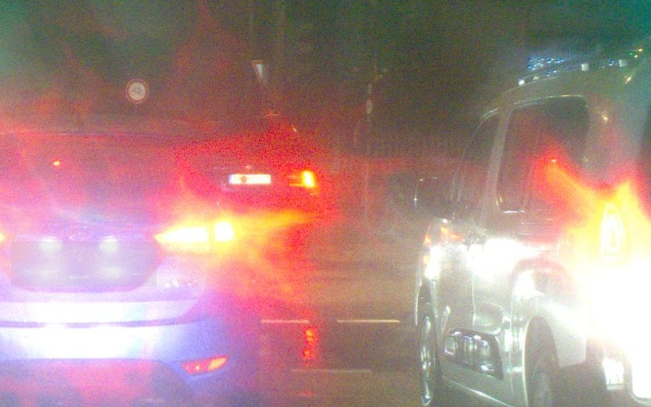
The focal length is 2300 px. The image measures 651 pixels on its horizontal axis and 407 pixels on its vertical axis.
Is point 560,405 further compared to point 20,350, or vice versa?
point 20,350

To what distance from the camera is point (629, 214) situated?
846cm

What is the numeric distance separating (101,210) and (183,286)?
1.64ft

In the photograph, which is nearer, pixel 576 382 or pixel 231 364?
pixel 576 382

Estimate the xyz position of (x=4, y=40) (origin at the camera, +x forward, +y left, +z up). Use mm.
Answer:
(68590, 9605, 4837)

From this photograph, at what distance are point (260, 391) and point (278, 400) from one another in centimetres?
9

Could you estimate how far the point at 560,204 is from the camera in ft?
27.8

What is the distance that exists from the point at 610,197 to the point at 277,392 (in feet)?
8.16

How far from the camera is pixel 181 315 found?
10.2m

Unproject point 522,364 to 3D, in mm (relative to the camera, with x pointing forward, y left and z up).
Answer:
(10291, -871, -710)

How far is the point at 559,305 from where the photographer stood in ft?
27.5

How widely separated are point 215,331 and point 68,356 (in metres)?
0.66

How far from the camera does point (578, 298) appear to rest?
887 centimetres

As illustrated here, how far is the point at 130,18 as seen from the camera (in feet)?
182

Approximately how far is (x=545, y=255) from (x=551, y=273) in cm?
103

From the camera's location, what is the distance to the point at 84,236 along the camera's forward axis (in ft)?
33.5

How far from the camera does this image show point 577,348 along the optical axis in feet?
27.5

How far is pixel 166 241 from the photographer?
10.2 m

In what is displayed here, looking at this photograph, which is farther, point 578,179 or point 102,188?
point 102,188

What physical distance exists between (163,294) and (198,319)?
19cm

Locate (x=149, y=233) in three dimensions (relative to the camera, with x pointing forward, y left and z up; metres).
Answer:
(10.23, 0.78, -0.13)
